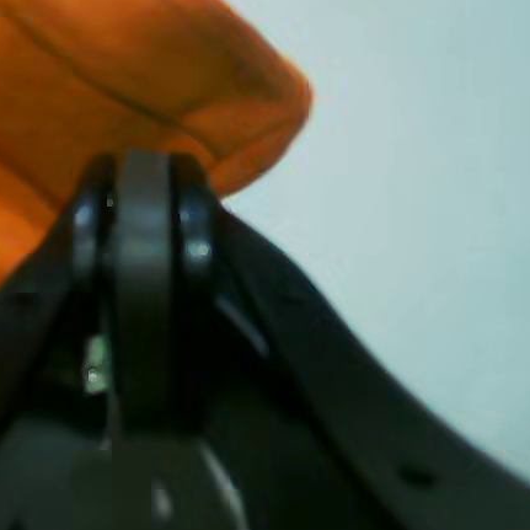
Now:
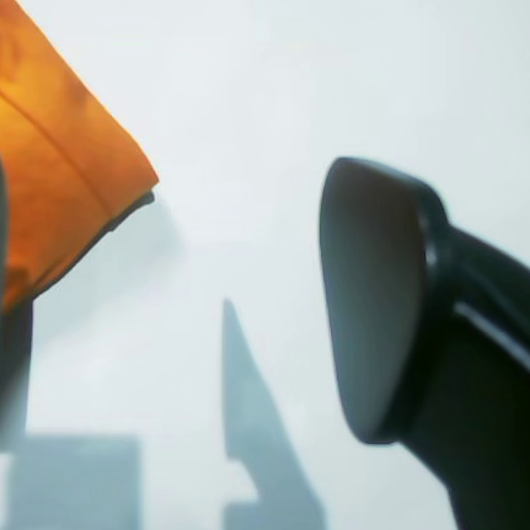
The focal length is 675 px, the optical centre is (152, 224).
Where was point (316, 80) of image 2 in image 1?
[474, 183]
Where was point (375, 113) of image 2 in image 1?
[529, 226]
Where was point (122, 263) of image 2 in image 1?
hidden
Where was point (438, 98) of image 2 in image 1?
out of view
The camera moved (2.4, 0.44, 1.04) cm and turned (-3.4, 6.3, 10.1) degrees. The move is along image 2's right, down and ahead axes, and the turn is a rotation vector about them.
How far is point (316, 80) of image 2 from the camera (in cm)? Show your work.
In image 1: (474, 183)
Lens distortion: small
Corrected for the turn = (474, 183) rotated by (3.4, -6.3, -10.1) degrees = (375, 98)
Shift in x = 375 - 316 = 59 px
Pixels from centre = 375 - 152 = 223 px
Depth = (focal length * move right - pixels from centre * move ahead) / shift = (675 * 2.4 - 223 * 1.04) / 59 = (1620 - 231.92) / 59 = 1388.08 / 59 = 23.5 cm
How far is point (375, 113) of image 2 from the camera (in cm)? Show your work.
In image 1: (529, 226)
Lens distortion: small
Corrected for the turn = (529, 226) rotated by (3.4, -6.3, -10.1) degrees = (430, 130)
Shift in x = 430 - 375 = 55 px
Pixels from centre = 430 - 152 = 278 px
Depth = (focal length * move right - pixels from centre * move ahead) / shift = (675 * 2.4 - 278 * 1.04) / 55 = (1620 - 289.12) / 55 = 1330.88 / 55 = 24.2 cm
